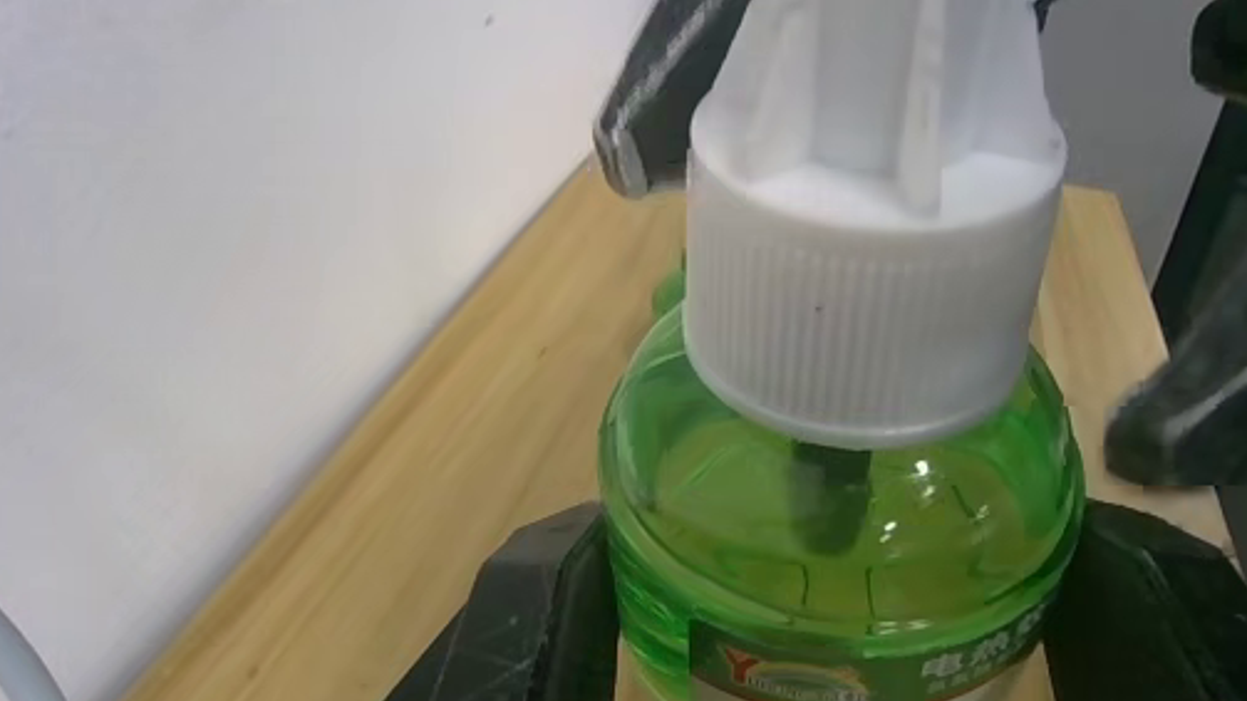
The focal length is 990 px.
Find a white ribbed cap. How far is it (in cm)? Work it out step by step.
Position in the image: (876, 137)
Opposite edges: (692, 139), (1063, 154)
Span in the image = √((1063 − 692)² + (154 − 139)²) = 371 px
True span ≈ 2.3 cm
Distance = focal length × true span / span in the image = 990 × 2.3 / 371 = 6.1 cm
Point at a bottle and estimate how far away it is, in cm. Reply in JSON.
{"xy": [841, 469], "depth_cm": 7.2}
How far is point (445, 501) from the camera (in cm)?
29.7
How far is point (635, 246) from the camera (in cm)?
44.5
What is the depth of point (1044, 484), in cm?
7.7
